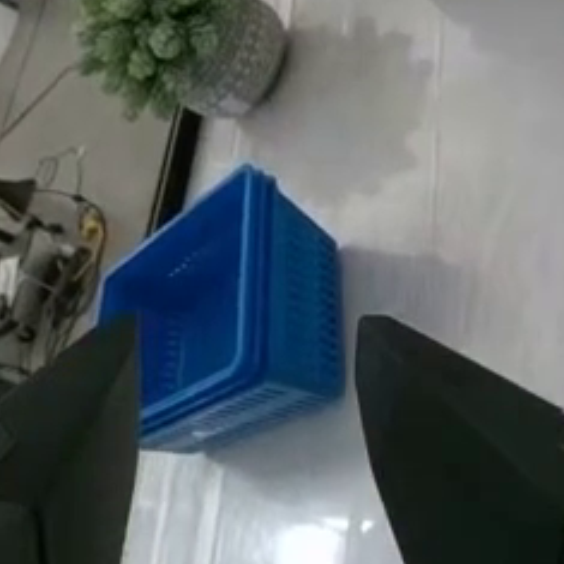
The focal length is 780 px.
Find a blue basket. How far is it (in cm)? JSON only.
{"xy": [246, 298], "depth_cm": 34.4}
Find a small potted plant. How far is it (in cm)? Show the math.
Position in the image: (181, 37)
Edges: (79, 17), (268, 5)
Span in pixels = sqrt((268 - 79)^2 + (17 - 5)^2) = 189 px
Real span: about 13.0 cm
Distance from the camera = focal length * real span / span in pixels = 780 * 13.0 / 189 = 53.7 cm
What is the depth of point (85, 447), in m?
0.070
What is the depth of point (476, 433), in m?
0.071
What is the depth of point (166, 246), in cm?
45.0
